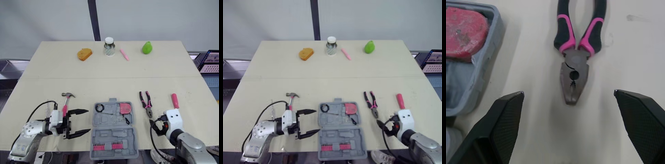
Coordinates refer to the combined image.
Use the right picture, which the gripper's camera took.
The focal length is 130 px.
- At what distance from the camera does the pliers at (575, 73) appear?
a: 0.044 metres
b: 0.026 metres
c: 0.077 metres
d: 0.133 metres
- d
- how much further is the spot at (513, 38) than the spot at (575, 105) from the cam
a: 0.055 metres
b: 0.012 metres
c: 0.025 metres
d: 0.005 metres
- c
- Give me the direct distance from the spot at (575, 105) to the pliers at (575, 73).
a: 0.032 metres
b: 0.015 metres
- a
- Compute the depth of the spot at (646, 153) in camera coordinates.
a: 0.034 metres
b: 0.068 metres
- b
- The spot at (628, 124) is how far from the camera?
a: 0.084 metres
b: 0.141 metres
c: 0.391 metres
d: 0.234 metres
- a
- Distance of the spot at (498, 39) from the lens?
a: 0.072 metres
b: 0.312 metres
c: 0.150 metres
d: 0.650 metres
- c
